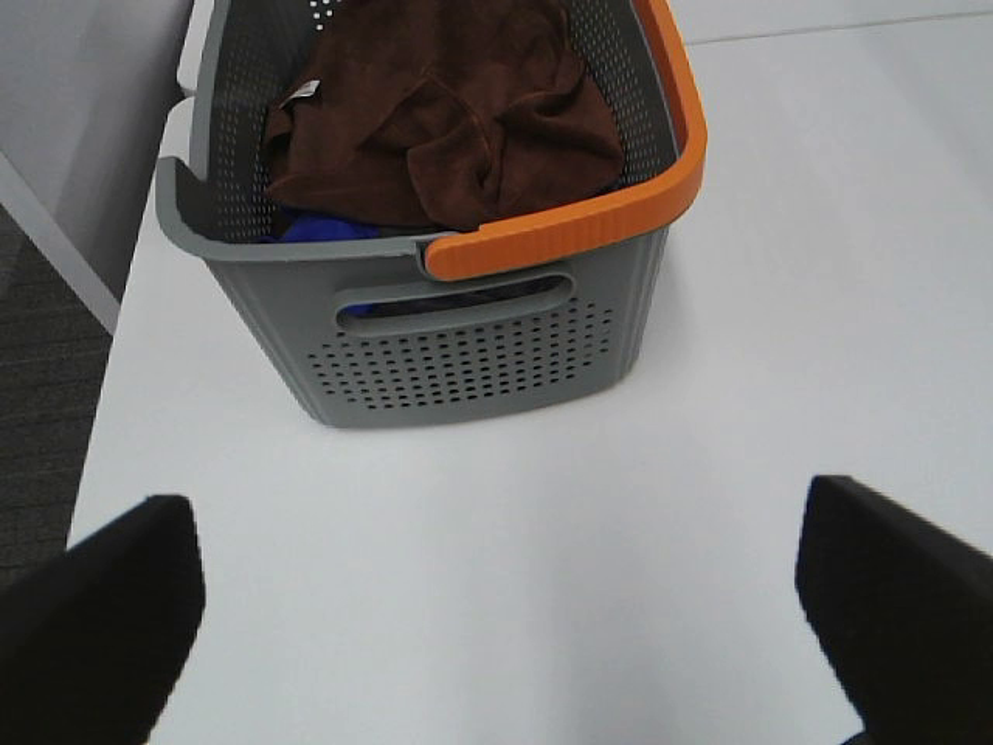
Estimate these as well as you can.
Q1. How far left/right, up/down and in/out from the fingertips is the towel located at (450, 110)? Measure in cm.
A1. 2.2 centimetres left, then 3.3 centimetres up, then 42.6 centimetres forward

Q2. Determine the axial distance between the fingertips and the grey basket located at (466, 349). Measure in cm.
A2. 28.8 centimetres

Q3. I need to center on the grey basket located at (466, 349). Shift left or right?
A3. left

